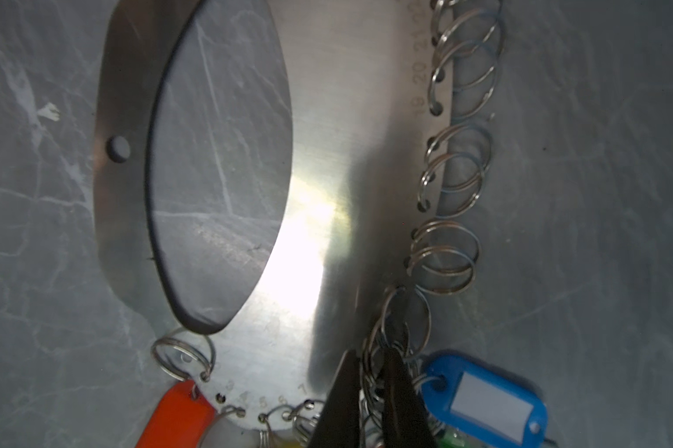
If the camera pans right, will the orange tag at pixel <170, 424> drift toward the middle of the frame? -> no
If a robot asked for the leftmost of the orange tag at pixel <170, 424> and the blue tag at pixel <485, 400> picked the orange tag at pixel <170, 424>, did it make a mistake? -> no
If this photo were rotated 360 degrees, which side would the blue tag at pixel <485, 400> be on, left or right? -> right
